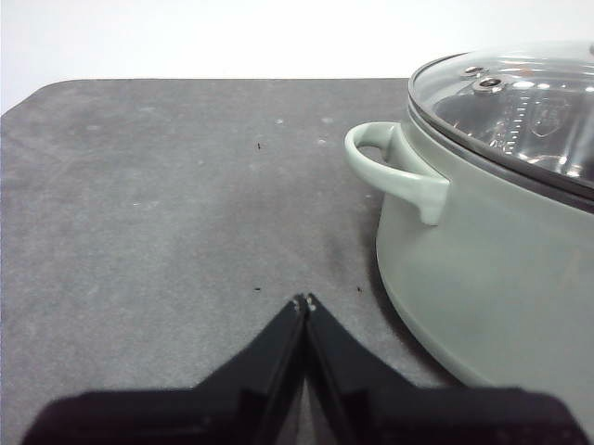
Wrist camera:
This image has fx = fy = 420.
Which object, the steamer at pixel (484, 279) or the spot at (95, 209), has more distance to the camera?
The spot at (95, 209)
